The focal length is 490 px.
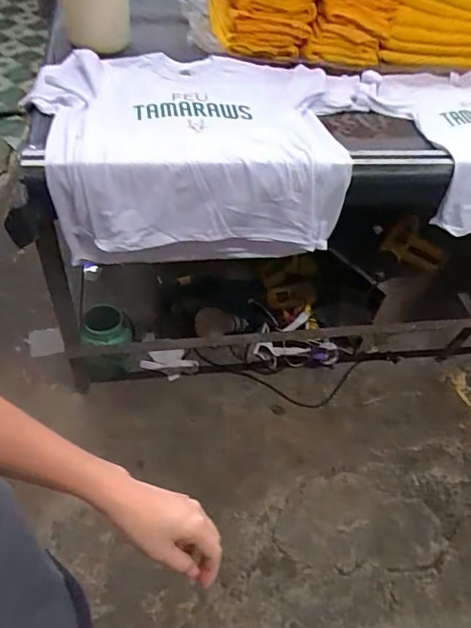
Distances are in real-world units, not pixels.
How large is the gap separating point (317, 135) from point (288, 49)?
46.9 cm

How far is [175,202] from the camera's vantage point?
0.976 m

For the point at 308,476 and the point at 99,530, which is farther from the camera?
the point at 308,476

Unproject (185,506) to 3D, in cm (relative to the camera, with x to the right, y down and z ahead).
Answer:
(-5.0, 19.5, 49.4)

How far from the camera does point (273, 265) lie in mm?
1714

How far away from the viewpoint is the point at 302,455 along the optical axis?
146.8 cm

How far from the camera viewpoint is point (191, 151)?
111.3 centimetres

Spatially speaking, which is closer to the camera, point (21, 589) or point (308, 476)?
point (21, 589)

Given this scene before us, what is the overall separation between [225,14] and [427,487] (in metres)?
1.473

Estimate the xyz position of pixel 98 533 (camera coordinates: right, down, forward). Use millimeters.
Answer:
(-348, 560, 1245)

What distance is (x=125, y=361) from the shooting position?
156.7cm

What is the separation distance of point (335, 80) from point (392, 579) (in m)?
1.308

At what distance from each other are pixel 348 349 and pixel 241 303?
405 millimetres

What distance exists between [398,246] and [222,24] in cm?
82.3

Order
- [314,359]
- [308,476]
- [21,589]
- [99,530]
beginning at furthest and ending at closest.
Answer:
[314,359] > [308,476] > [99,530] > [21,589]

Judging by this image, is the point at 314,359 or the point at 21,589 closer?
the point at 21,589

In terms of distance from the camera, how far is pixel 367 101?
4.037ft

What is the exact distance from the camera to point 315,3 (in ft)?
4.411

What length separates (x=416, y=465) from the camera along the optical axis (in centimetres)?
146.2

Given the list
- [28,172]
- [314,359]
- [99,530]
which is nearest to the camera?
[28,172]

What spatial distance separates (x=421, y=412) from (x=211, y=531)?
1.255 m

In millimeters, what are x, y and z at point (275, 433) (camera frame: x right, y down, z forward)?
(122, 368, 1501)

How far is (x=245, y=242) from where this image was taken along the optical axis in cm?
107.9
